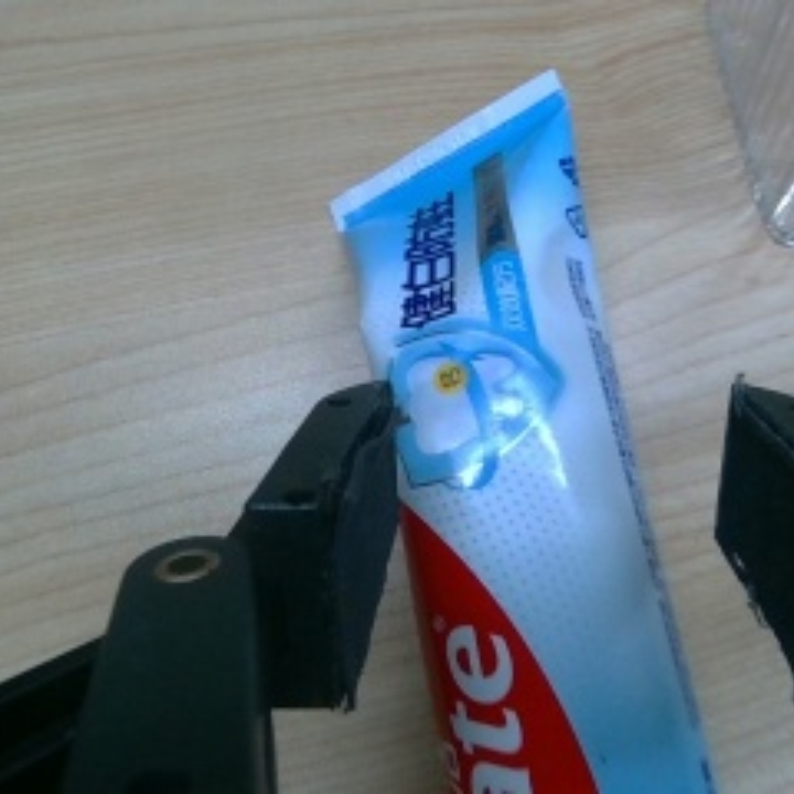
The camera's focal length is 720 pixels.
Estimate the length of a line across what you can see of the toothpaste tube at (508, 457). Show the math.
True size: about 3.9 cm
Endpoints: (403, 480), (626, 432)
Size in pixels = sqrt((626 - 403)^2 + (480 - 432)^2) = 228 px
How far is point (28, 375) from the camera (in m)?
0.153
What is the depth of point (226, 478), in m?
0.146
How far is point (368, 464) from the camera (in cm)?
8.6
